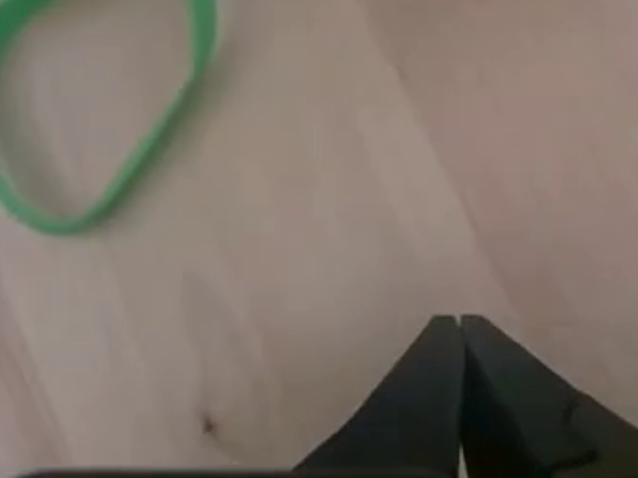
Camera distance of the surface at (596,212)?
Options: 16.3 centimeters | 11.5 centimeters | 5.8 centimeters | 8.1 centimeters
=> 11.5 centimeters
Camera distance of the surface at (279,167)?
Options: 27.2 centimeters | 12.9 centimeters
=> 12.9 centimeters
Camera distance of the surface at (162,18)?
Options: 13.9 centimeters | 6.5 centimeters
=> 13.9 centimeters
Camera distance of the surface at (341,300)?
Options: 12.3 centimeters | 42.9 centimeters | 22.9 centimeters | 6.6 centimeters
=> 12.3 centimeters
